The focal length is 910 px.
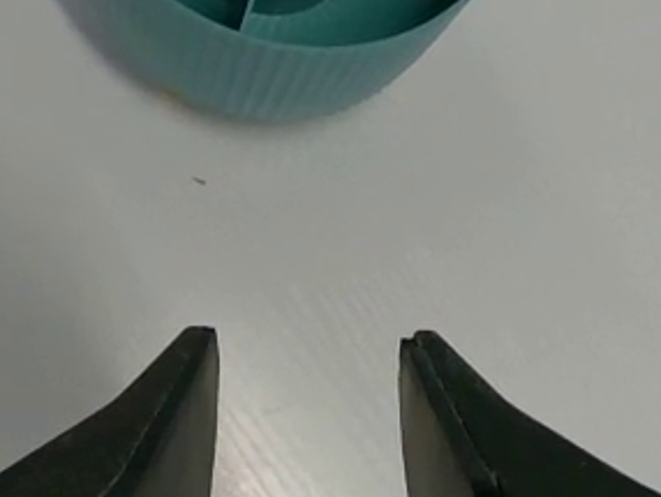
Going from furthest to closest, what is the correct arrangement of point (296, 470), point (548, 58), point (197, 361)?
point (548, 58), point (296, 470), point (197, 361)

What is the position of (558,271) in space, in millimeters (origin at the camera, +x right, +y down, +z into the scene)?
(94, 9, 376)

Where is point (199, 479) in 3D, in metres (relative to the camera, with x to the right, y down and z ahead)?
(-0.018, 0.032, 0.125)

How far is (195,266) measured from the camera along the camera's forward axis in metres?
0.34

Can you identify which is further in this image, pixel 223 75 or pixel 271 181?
pixel 271 181

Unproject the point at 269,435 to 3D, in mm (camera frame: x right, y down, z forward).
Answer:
(-23, 69, 337)

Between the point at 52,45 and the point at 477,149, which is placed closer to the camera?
the point at 52,45

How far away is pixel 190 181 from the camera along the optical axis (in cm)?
34.8

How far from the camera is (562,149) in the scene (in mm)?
388

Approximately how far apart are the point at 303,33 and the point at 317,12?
0.01 m

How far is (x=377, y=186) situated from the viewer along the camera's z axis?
365 mm

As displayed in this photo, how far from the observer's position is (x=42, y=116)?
0.34 metres

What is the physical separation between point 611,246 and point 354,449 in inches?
5.49

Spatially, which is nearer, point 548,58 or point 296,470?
point 296,470

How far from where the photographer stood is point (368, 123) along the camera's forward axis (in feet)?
1.21

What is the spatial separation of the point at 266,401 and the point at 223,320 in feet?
0.11

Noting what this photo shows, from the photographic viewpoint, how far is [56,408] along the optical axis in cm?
32.2

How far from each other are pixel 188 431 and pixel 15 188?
0.798 ft

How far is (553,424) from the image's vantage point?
0.36 meters

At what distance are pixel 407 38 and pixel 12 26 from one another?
0.526ft

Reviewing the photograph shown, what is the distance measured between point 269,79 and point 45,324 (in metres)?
0.12

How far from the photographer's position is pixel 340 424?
1.128ft

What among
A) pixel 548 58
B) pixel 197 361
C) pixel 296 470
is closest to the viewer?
pixel 197 361
